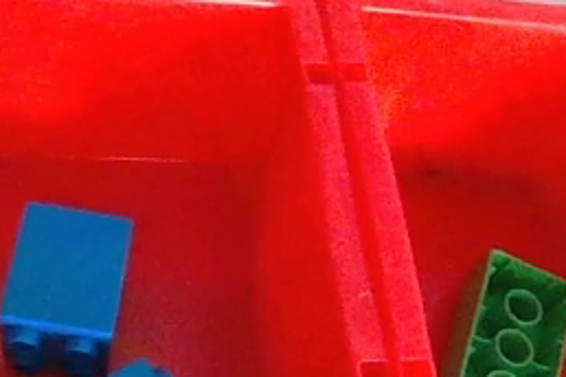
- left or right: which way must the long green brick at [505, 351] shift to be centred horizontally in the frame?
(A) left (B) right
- A
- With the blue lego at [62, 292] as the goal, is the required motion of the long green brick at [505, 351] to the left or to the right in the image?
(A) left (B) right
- A
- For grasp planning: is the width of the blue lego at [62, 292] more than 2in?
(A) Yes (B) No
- B
